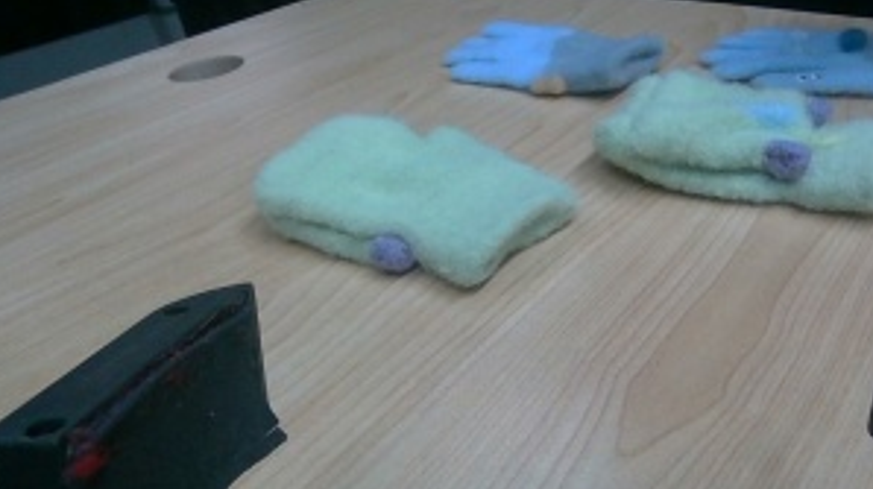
### If the photo were rotated 180 degrees, would the blue glove located at (546, 60) be to the left or right of the fuzzy pale green glove located at (402, 200)?
left

### When painting this scene from back to front, would the blue glove located at (546, 60) be painted after the fuzzy pale green glove located at (402, 200)?
no

### Suppose the image is rotated so its right edge becomes the top edge. Would the blue glove located at (546, 60) be below or above the fuzzy pale green glove located at (402, 200)?
above

### With a gradient filter shading the upper part of the frame, which of the blue glove located at (546, 60) or the fuzzy pale green glove located at (402, 200) receives heavier shading?
the blue glove

